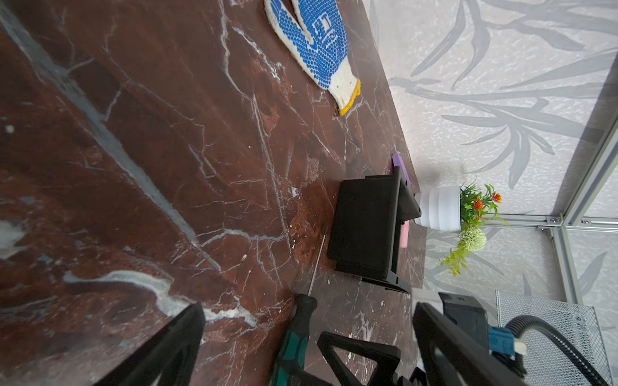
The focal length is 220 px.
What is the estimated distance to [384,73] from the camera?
455 millimetres

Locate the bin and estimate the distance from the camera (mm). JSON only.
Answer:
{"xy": [364, 230], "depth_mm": 249}

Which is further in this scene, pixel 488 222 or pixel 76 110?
pixel 488 222

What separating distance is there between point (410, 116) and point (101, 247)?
63.0 centimetres

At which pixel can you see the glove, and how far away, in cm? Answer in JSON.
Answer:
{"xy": [318, 43], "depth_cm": 24.4}

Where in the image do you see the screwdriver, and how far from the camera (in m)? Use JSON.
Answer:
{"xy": [299, 327], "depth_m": 0.201}

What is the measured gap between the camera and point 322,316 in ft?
0.851

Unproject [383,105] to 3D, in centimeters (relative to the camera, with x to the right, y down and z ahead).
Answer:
(15.6, -16.7, 44.7)

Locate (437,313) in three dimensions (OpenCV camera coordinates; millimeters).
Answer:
(49, 43, 83)

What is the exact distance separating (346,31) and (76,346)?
1.310 ft

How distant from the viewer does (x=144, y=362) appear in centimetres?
6.2

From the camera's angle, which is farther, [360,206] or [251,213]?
[360,206]

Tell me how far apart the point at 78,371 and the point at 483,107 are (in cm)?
69.9

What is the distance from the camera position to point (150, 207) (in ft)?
0.403

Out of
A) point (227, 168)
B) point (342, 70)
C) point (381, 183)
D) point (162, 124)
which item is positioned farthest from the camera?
point (342, 70)

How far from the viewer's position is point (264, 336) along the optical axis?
0.615 ft

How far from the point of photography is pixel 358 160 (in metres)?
0.349

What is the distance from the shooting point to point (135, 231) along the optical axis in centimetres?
11.7

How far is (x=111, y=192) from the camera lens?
110 millimetres

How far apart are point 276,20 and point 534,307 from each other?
0.912 metres
